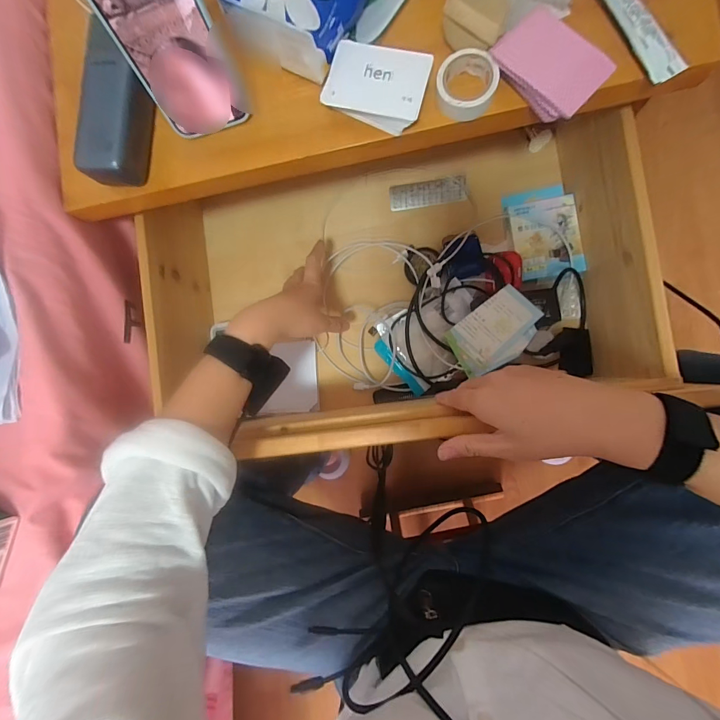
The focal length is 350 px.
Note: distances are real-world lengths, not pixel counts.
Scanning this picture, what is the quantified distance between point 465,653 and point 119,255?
55.2 cm

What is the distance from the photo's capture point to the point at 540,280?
1.578 ft

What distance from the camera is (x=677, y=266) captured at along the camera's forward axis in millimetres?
749

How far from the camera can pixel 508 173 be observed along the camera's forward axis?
1.752ft

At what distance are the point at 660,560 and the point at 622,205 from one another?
1.162 feet

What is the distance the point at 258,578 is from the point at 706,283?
0.964 metres

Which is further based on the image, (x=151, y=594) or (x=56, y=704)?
(x=151, y=594)

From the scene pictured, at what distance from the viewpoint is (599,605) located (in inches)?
13.88

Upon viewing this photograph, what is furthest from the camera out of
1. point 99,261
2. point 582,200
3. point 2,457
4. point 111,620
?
point 582,200

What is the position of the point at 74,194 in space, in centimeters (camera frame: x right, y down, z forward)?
(-31.2, -18.1, 38.7)

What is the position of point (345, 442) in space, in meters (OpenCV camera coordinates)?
(-0.015, 0.085, 0.364)

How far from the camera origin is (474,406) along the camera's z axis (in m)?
0.313

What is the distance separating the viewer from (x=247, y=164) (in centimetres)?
36.8

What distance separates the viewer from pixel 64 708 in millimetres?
188

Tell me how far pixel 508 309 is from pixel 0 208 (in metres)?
0.558

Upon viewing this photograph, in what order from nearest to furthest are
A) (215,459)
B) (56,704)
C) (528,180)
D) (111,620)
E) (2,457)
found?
1. (56,704)
2. (111,620)
3. (215,459)
4. (2,457)
5. (528,180)

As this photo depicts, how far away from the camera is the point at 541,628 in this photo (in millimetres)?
294

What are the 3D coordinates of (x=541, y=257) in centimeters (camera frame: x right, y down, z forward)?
(24.5, -13.9, 47.8)

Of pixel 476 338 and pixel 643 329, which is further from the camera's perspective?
pixel 476 338

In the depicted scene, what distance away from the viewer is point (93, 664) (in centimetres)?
20.4

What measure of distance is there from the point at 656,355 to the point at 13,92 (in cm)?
70.2

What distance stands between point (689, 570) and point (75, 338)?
0.640m
